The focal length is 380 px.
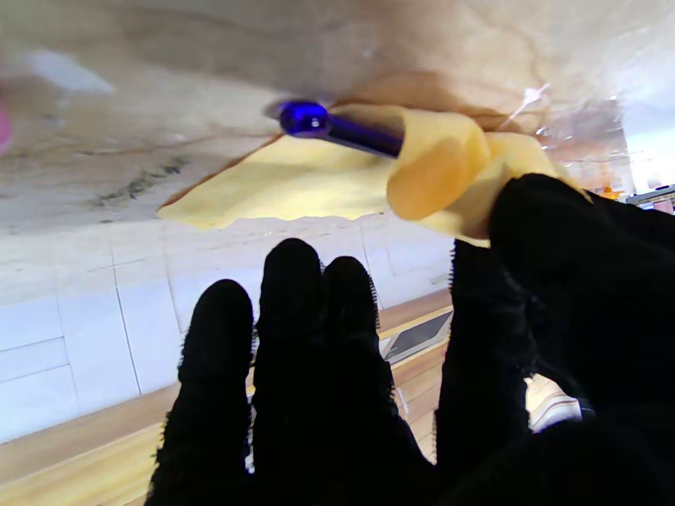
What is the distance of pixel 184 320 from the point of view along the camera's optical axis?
44.2 cm

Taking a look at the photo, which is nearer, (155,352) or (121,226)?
(121,226)

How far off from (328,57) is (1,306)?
0.411m

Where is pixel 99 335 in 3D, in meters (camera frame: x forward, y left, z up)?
(0.393, 0.231, -0.081)

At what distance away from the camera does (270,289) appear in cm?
11.0

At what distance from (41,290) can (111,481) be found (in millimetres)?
192

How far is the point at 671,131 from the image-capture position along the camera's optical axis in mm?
186

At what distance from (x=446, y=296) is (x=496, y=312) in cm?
65.0

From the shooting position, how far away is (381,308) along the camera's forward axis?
622 millimetres

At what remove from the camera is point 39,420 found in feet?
1.163

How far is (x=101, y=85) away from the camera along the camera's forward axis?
2.52 inches

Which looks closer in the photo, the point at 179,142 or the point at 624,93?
the point at 179,142

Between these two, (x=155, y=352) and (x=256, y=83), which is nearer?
(x=256, y=83)

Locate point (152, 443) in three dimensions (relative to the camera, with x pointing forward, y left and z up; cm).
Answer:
(39.5, 18.2, -18.9)

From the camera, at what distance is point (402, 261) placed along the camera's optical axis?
0.686 metres

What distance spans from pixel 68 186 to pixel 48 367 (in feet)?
1.125

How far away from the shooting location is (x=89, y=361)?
0.385 m

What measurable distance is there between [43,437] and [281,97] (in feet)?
1.362

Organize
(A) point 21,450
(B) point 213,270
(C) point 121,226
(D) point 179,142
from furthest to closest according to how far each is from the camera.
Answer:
1. (B) point 213,270
2. (A) point 21,450
3. (C) point 121,226
4. (D) point 179,142

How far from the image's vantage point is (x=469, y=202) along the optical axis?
9.2 cm

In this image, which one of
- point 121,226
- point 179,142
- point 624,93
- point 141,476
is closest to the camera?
point 179,142

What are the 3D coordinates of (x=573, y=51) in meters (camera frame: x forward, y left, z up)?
(0.082, -0.053, 0.045)

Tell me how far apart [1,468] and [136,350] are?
130mm
